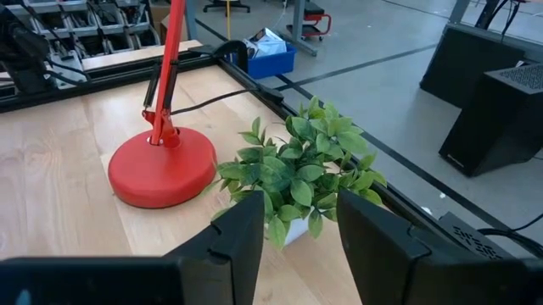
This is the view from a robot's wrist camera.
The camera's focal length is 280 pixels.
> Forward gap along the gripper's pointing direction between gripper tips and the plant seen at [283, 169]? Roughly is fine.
Roughly 11 centimetres
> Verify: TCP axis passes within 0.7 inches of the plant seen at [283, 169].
No
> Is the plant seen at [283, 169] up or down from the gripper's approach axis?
Down
